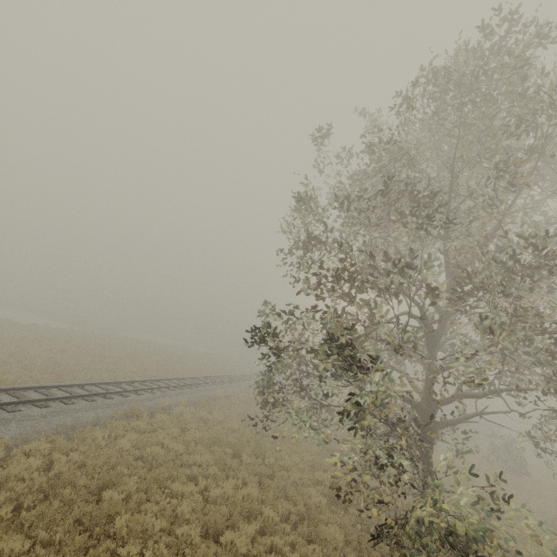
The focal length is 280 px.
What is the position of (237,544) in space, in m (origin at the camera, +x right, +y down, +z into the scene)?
(-0.98, 6.31, 6.61)

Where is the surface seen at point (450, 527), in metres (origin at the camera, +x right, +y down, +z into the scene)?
(3.68, 5.34, 5.96)

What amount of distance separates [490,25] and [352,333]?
318 inches

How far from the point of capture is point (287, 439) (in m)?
16.2

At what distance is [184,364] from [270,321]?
3102 centimetres

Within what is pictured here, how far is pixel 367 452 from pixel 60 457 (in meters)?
9.05

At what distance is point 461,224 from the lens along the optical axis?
8.20 metres

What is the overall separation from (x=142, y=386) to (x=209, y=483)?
10659mm

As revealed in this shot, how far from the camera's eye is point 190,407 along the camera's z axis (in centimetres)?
1627

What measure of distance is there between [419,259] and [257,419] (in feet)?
46.3

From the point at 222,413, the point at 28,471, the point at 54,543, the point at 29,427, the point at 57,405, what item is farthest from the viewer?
the point at 222,413

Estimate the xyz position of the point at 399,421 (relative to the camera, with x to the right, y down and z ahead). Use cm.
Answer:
(315, 371, 721)

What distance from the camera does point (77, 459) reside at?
8.52 m

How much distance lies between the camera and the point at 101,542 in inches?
236

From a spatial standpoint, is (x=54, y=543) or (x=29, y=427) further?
(x=29, y=427)

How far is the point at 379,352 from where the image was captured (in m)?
7.59

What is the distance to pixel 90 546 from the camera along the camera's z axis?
6.03 meters

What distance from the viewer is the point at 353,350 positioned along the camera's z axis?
5.89m

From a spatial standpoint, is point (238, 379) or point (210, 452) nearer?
point (210, 452)

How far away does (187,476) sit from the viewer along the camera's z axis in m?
9.73

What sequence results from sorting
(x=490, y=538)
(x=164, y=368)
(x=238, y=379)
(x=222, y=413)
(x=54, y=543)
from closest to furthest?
(x=490, y=538), (x=54, y=543), (x=222, y=413), (x=164, y=368), (x=238, y=379)

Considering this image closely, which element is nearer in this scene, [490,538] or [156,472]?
[490,538]
